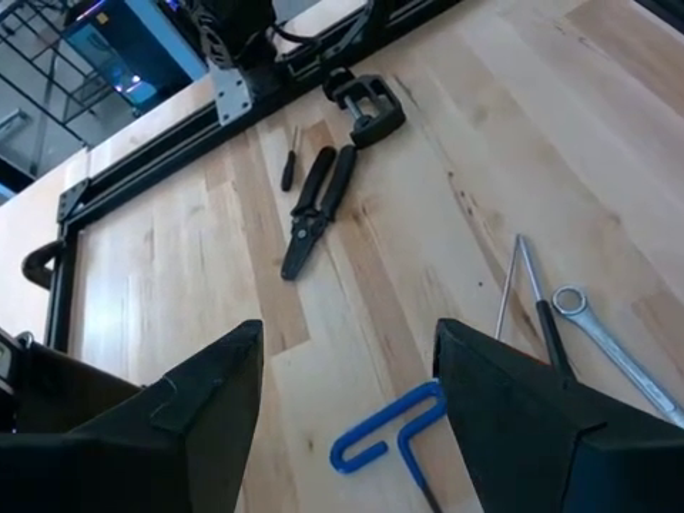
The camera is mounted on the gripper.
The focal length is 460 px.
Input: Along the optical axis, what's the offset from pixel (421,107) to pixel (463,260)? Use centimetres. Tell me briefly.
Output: Roughly -10.1 centimetres.
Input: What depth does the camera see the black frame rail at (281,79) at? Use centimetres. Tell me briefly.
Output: About 57.6 centimetres.
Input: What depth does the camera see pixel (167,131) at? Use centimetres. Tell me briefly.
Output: Close to 64.9 centimetres.
